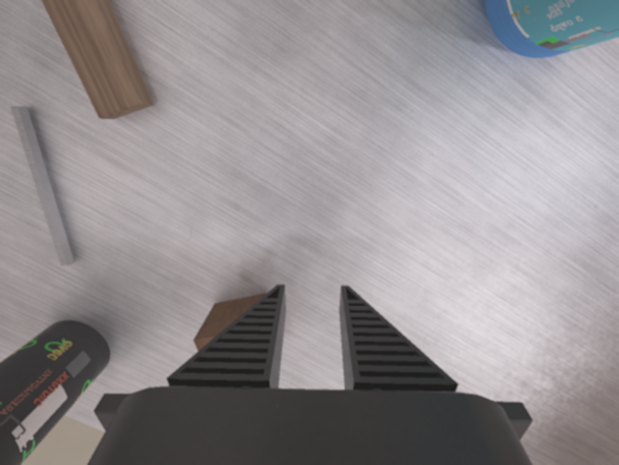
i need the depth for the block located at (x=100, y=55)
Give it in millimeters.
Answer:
131
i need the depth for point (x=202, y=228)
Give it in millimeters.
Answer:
167
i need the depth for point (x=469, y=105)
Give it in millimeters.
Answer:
144
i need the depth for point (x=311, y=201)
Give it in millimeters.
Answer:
161
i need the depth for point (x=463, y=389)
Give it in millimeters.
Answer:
199
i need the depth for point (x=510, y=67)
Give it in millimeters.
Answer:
139
